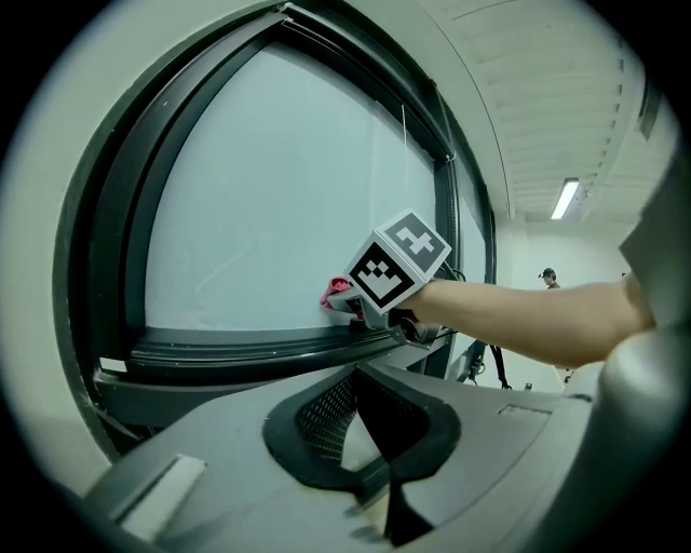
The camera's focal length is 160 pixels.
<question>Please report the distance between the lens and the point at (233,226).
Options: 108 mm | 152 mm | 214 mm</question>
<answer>214 mm</answer>
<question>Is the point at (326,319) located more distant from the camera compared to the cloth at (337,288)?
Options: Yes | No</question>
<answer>Yes</answer>
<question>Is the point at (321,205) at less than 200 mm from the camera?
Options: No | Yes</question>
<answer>No</answer>
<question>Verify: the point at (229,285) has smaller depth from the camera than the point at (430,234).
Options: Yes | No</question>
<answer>No</answer>
